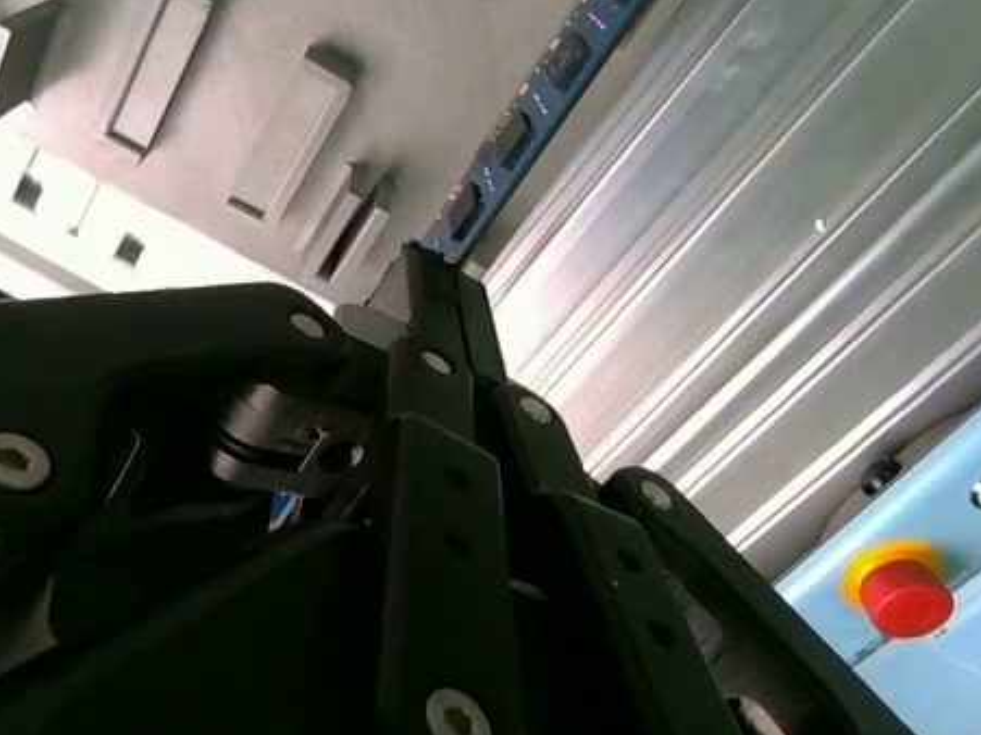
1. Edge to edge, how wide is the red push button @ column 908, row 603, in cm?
approx. 2.7 cm
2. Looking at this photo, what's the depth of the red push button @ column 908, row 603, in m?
approx. 0.310 m
